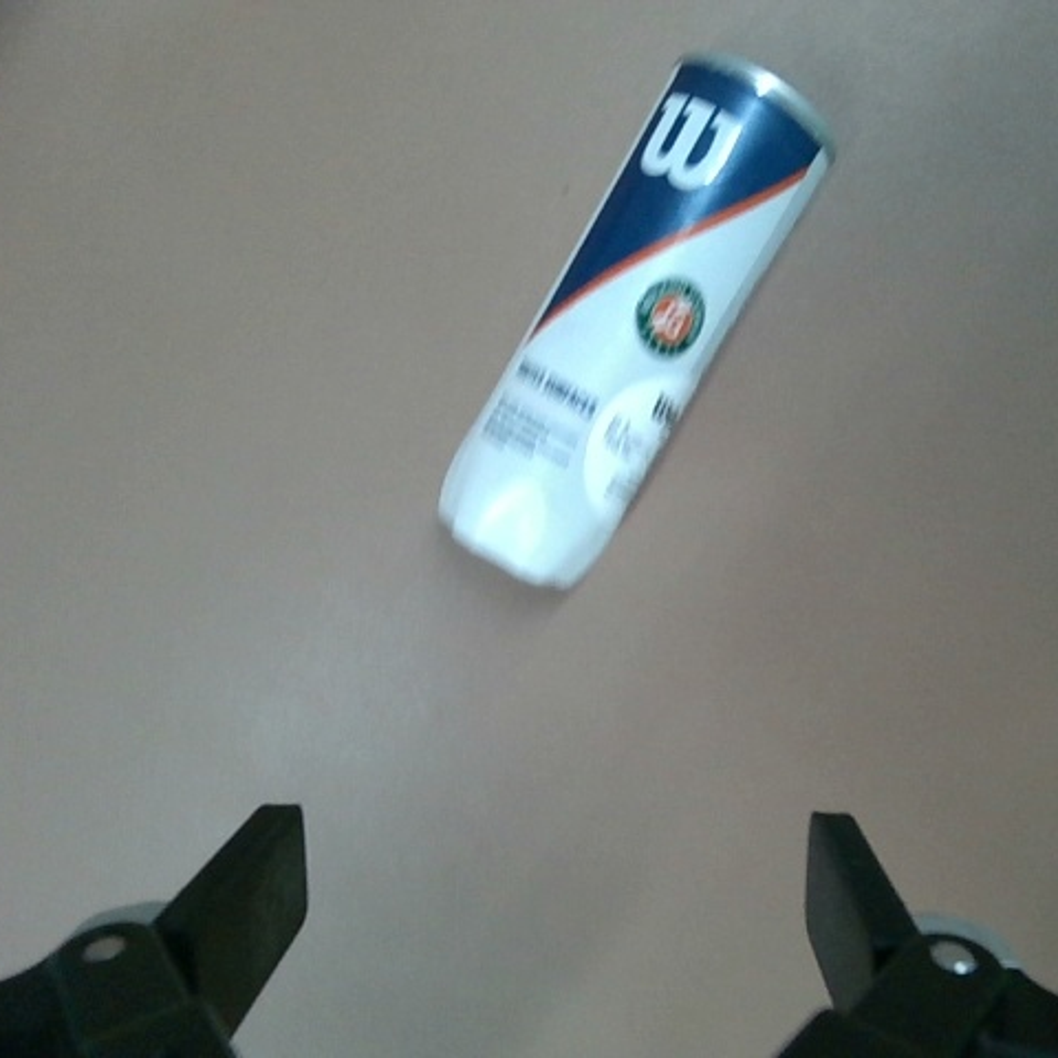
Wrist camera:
How far should the jaws open to grab the can @ [732, 153]? No need to be exact.
It measures about 0.07m.
How far from the camera would you say the can @ [732, 153] is? No need to be exact.
Roughly 0.32m.
